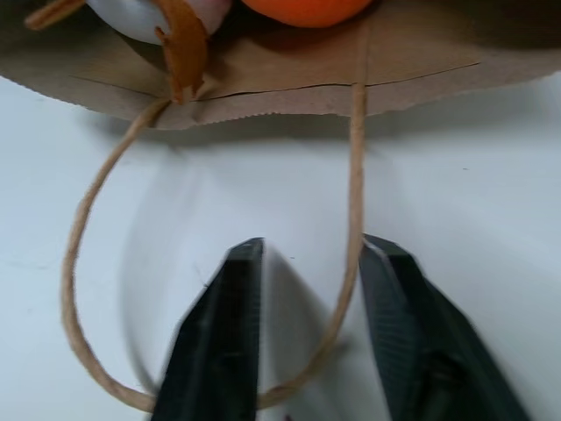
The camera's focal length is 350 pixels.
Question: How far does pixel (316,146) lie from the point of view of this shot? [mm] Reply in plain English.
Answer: In this image, the depth of pixel (316,146) is roughly 120 millimeters.

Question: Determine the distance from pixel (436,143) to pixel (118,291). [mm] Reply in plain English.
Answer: A string stretched from pixel (436,143) to pixel (118,291) would measure 111 millimeters.

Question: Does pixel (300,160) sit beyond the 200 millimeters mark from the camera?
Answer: no

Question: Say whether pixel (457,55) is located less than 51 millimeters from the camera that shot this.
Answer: no

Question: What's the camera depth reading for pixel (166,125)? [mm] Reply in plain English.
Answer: The camera is separated from pixel (166,125) by 113 millimeters.

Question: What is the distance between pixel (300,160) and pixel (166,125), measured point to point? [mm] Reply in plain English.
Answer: Between pixel (300,160) and pixel (166,125), the distance is 46 millimeters.

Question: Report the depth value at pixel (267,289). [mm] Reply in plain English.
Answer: Pixel (267,289) lies at roughly 103 millimeters from the camera.

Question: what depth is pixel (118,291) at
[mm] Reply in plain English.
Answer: The distance between the lens and pixel (118,291) is 108 millimeters.

